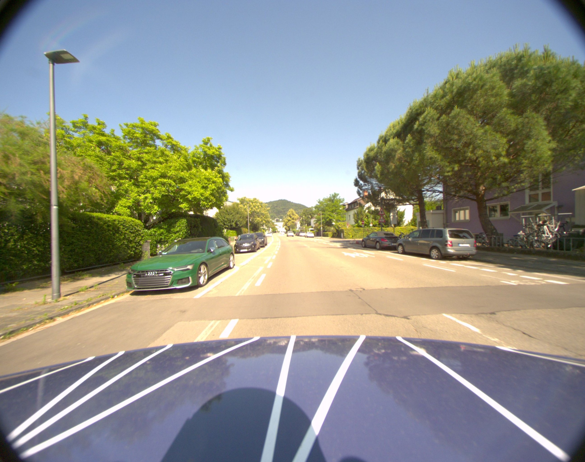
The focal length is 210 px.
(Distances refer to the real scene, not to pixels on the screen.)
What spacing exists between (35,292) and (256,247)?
1176cm

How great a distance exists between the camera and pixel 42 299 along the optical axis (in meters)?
5.28

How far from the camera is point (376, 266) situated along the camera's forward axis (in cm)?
942

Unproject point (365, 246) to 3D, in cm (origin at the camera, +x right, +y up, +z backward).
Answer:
(627, -111, -1800)

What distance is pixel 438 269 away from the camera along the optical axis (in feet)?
28.5

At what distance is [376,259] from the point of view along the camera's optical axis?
1165cm

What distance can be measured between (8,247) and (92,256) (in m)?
2.42

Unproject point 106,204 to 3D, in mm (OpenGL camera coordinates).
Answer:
(-5770, 897, -6329)

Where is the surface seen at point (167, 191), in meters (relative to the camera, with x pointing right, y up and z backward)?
(-7.51, 2.51, -12.23)

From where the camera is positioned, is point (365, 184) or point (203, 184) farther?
point (365, 184)

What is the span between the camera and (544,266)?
874 cm

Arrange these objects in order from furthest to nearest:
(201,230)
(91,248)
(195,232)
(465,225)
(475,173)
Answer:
1. (465,225)
2. (201,230)
3. (195,232)
4. (475,173)
5. (91,248)

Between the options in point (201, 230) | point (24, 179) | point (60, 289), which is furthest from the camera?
point (201, 230)

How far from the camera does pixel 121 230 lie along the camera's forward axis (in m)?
9.11

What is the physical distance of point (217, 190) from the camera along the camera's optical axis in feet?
41.9

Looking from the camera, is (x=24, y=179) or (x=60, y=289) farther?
(x=60, y=289)

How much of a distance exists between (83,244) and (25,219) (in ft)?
6.47

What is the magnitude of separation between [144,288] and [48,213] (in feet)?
8.87

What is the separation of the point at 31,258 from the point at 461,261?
1670 centimetres

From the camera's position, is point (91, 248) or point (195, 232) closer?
point (91, 248)

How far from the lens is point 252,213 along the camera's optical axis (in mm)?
54705

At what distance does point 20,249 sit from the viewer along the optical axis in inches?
223

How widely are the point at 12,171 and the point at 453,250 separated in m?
14.8
